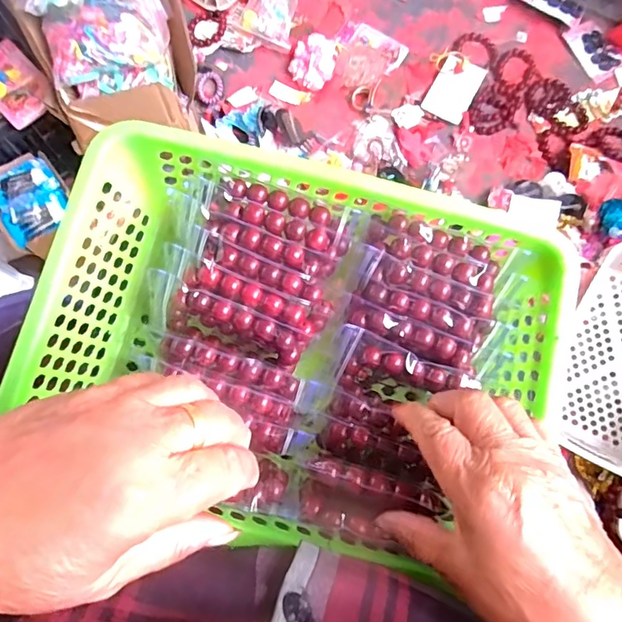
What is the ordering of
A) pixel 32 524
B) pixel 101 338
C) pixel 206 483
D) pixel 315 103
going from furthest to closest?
1. pixel 315 103
2. pixel 101 338
3. pixel 206 483
4. pixel 32 524

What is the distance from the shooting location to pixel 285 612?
0.697 ft

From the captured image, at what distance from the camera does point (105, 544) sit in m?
0.173

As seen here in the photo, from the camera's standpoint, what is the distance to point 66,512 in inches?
6.75

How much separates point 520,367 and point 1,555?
0.303 m

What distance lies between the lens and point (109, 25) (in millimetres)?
615

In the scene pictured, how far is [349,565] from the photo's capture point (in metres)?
0.250

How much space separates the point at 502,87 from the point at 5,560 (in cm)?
106.9

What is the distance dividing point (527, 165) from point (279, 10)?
21.72 inches

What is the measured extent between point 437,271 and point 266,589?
0.702 ft

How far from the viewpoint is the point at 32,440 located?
18.1cm

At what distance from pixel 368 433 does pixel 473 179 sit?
28.89 inches

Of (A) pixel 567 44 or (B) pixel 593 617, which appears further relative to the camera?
(A) pixel 567 44

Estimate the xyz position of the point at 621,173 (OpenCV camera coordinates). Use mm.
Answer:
(550, -244, 884)

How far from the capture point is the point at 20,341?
0.290 metres

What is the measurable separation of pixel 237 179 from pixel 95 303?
0.129 metres

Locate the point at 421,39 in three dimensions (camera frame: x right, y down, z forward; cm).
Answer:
(22.3, -54.7, 100.6)

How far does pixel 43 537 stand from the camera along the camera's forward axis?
0.168m

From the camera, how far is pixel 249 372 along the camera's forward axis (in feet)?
1.012

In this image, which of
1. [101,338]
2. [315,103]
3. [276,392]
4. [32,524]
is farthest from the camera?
[315,103]

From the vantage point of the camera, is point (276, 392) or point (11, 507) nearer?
point (11, 507)

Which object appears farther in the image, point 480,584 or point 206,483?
point 480,584

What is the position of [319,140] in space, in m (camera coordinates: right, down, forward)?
(0.015, -0.316, 0.923)
